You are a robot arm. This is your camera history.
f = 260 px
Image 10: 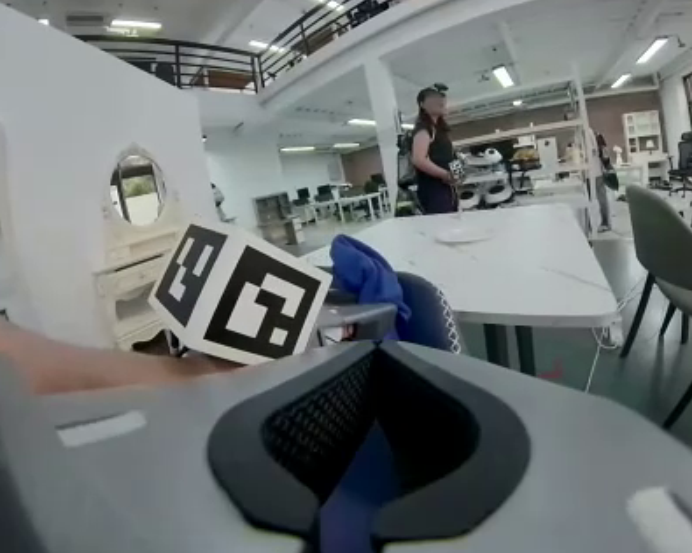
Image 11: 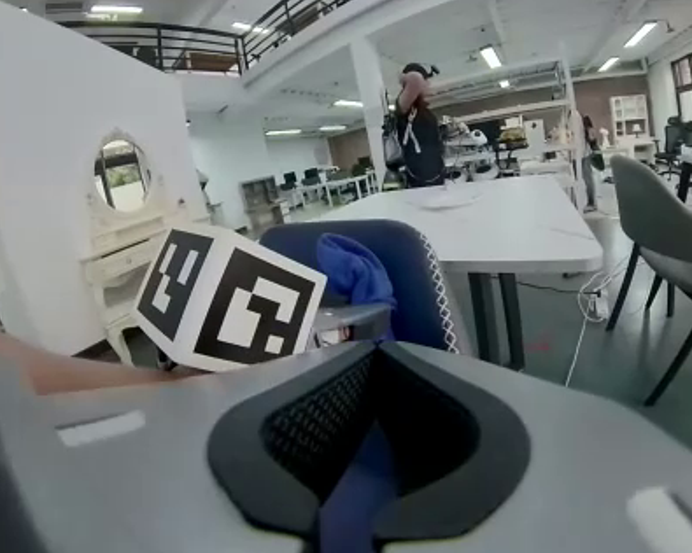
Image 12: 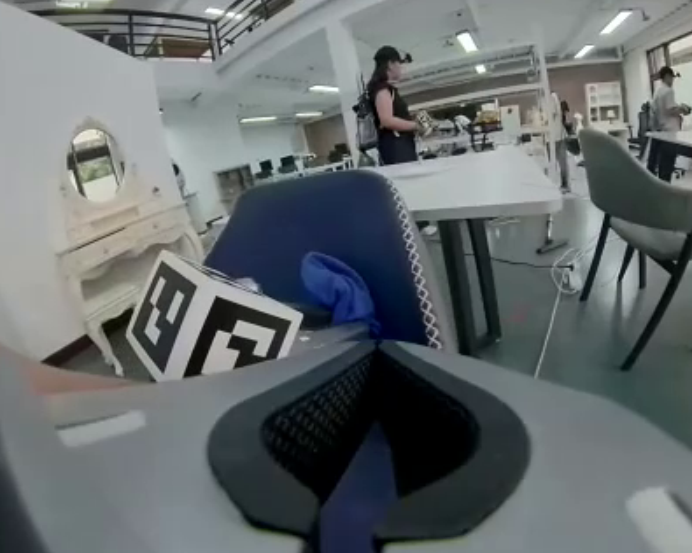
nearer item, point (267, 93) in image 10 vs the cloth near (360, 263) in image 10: The cloth near (360, 263) in image 10.
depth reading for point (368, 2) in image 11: 1.9 metres.
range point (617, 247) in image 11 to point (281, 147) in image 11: 6.2 metres.
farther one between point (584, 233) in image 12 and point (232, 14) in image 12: Point (232, 14) in image 12.
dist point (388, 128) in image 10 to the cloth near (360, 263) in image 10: 3.0 metres.
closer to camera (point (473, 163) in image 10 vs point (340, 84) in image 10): Point (473, 163) in image 10.
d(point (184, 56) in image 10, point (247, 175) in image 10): 2.6 metres.
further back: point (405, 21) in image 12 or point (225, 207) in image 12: Point (225, 207) in image 12.
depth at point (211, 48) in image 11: 3.4 metres.
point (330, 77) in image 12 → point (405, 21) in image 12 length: 2.3 metres.
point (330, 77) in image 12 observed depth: 4.6 metres.
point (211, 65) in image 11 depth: 3.5 metres.
